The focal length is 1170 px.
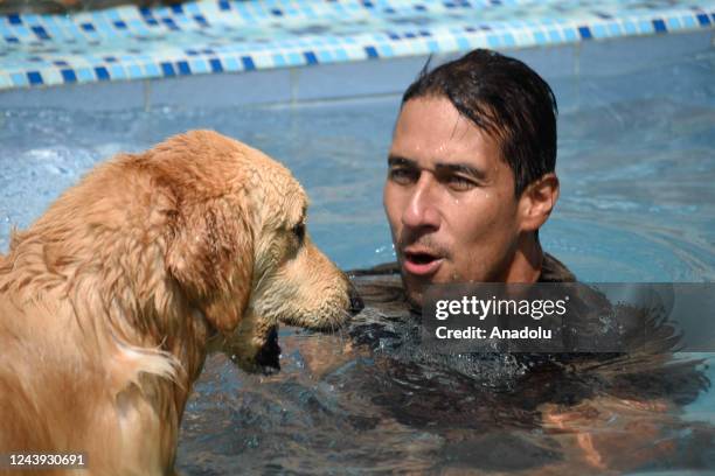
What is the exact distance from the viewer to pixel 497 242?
475cm

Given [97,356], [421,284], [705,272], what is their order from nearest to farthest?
[97,356] → [421,284] → [705,272]

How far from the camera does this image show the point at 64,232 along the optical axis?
332cm

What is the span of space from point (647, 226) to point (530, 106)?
2.82 metres

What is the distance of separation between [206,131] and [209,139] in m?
0.09

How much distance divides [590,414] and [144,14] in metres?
6.63

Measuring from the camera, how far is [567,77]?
960 cm

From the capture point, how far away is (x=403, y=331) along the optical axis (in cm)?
486

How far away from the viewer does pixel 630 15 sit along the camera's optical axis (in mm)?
9906

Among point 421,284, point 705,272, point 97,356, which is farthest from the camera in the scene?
point 705,272

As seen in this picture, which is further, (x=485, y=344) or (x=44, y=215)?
(x=485, y=344)

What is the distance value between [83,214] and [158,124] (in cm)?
540

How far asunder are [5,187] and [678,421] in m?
4.43

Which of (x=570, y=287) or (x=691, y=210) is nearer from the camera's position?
(x=570, y=287)

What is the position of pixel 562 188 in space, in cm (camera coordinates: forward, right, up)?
(791, 138, 33)

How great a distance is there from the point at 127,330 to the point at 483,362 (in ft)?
6.04

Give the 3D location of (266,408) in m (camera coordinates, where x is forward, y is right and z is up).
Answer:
(4.62, -0.36, -0.67)

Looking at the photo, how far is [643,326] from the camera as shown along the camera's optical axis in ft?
16.5

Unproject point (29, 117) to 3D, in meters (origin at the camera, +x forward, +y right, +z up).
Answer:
(8.43, -2.35, 0.87)

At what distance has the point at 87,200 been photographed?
339 cm

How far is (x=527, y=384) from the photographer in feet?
15.2

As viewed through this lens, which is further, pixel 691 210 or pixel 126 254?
pixel 691 210

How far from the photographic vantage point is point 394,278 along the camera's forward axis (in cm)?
555
